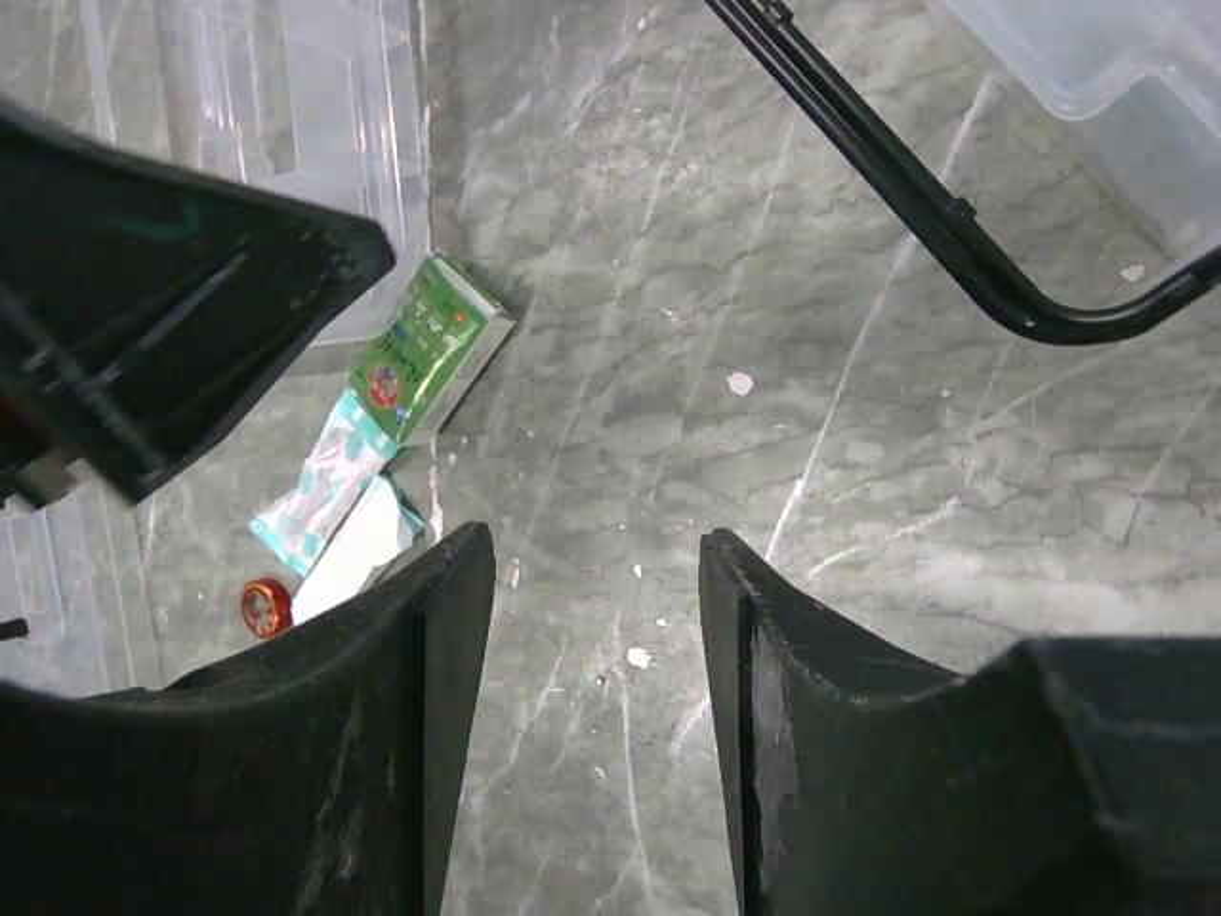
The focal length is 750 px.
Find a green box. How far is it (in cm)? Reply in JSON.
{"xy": [416, 371], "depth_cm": 24.8}
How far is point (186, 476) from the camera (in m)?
0.349
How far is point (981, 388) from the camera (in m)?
0.188
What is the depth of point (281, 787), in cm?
6.1
